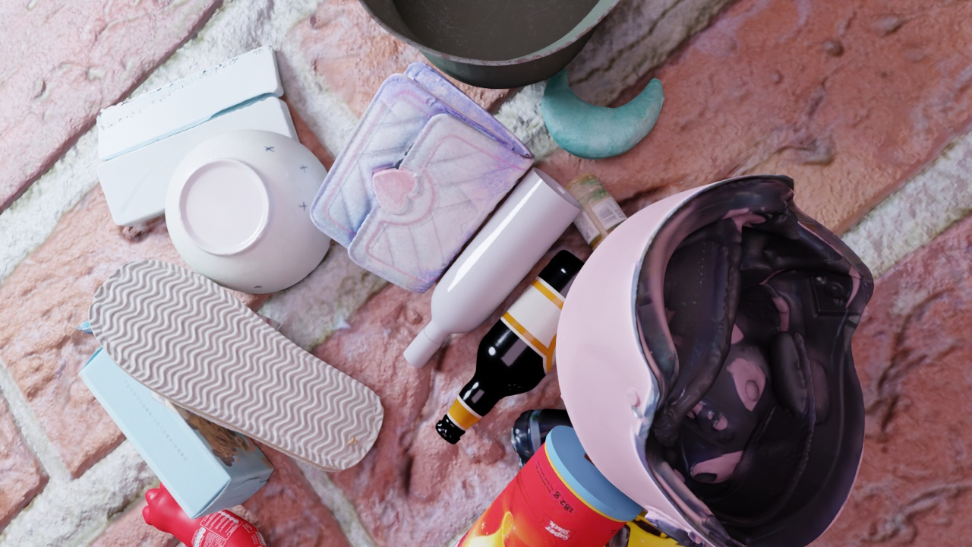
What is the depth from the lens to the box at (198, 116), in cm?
67.7
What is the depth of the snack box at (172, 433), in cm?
61.6
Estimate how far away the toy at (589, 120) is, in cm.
60.5
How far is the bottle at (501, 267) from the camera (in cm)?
58.1
